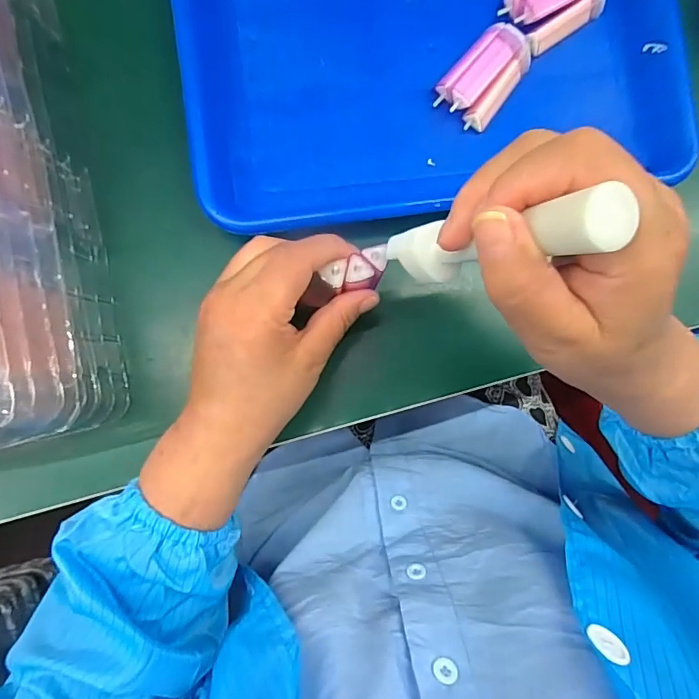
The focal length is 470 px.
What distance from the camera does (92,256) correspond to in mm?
306

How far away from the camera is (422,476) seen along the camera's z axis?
0.381 m

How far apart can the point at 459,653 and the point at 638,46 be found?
0.413m

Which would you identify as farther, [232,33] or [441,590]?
[232,33]

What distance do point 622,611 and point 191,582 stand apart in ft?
0.751

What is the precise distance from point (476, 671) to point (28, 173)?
344mm

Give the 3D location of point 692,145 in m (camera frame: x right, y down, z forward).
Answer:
(0.230, -0.135, 0.310)

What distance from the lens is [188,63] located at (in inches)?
12.07

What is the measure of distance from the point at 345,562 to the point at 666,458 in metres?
0.212

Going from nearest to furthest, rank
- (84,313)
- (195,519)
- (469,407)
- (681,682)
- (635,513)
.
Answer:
(681,682), (195,519), (84,313), (635,513), (469,407)

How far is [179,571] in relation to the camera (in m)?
0.259

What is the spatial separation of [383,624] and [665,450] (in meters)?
0.178

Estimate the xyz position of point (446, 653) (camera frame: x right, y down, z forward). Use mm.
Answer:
(50, 157, 231)

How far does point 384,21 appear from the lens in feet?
1.115

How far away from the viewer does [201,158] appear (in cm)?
30.2

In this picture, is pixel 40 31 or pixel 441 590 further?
pixel 40 31

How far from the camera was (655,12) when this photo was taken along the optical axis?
32.9cm

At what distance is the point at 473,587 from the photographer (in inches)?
10.67

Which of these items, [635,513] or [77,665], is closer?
[77,665]

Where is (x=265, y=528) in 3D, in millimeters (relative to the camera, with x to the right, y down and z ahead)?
(-75, 164, 422)

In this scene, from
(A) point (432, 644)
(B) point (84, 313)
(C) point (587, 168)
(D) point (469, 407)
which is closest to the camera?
(C) point (587, 168)

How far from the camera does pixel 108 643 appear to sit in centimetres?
25.2

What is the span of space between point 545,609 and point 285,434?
0.600ft
